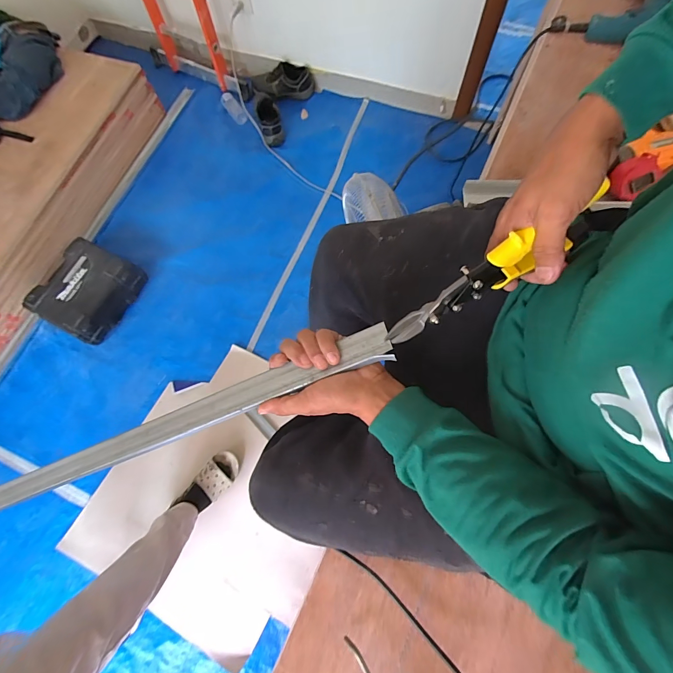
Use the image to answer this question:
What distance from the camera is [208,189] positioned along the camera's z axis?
1480 millimetres

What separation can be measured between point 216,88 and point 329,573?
76.65 inches

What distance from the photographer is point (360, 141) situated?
5.132ft

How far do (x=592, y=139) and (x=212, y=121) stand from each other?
1.73 meters

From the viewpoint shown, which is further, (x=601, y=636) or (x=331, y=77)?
(x=331, y=77)

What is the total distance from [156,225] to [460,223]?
1308mm

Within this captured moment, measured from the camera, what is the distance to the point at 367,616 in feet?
1.46

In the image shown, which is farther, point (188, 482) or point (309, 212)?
point (309, 212)

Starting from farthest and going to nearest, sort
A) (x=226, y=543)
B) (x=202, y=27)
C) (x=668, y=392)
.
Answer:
(x=202, y=27)
(x=226, y=543)
(x=668, y=392)

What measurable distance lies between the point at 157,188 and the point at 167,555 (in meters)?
1.32

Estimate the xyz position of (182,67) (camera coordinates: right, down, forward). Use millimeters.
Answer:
(-725, -1269, 1665)

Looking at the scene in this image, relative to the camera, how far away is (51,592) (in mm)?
1024

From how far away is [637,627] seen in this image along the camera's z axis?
22.6 centimetres

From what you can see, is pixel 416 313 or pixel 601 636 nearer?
pixel 601 636

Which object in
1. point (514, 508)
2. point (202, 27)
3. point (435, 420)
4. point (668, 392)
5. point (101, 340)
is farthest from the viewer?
point (202, 27)

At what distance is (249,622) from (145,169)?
5.529ft

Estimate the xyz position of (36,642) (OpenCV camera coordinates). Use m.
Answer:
(-0.522, 0.532, 0.615)

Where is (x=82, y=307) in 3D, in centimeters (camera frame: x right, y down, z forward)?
(-85.3, -9.6, 118.5)

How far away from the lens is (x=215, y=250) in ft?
4.71

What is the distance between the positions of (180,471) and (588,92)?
1.26 metres

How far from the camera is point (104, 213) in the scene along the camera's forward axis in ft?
4.83

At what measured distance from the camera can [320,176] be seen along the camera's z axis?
59.70 inches

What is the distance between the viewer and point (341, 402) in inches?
15.25
